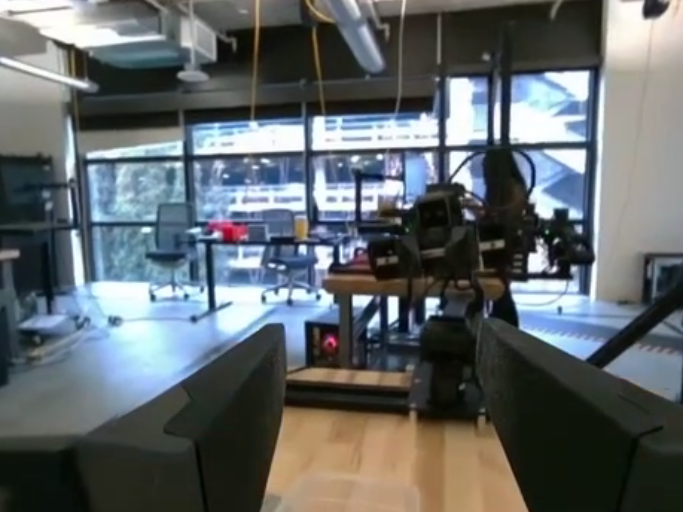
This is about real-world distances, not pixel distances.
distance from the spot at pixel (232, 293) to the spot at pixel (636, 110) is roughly 4.26 m
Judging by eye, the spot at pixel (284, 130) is 4.97 m from the camera.
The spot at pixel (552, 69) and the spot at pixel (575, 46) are 0.29 m apart.
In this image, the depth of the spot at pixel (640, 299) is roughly 4.64 m.
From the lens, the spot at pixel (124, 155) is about 5.21 m away.
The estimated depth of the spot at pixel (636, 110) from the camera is 4.53 m.
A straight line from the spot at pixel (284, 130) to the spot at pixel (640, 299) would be 3.88 m long.
